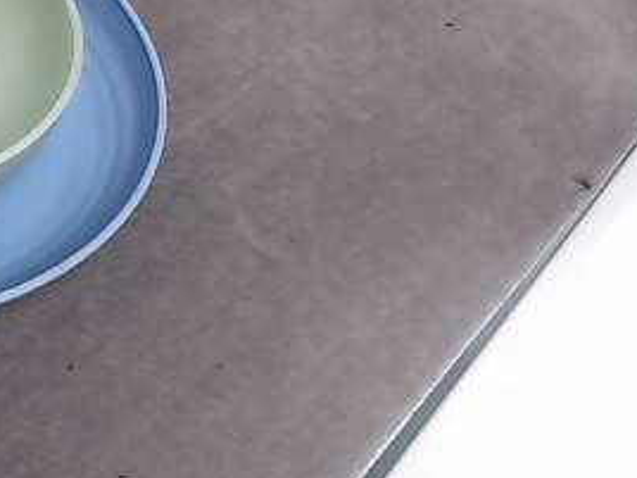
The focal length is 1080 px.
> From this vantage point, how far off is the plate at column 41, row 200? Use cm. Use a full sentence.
The distance between the lens and the plate at column 41, row 200 is 41.2 cm.
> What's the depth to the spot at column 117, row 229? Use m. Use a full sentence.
Measured from the camera, the spot at column 117, row 229 is 0.422 m away.
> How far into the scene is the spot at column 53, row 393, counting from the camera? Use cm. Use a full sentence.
In this image, the depth of the spot at column 53, row 393 is roughly 37.8 cm.
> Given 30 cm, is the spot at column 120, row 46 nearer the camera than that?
No
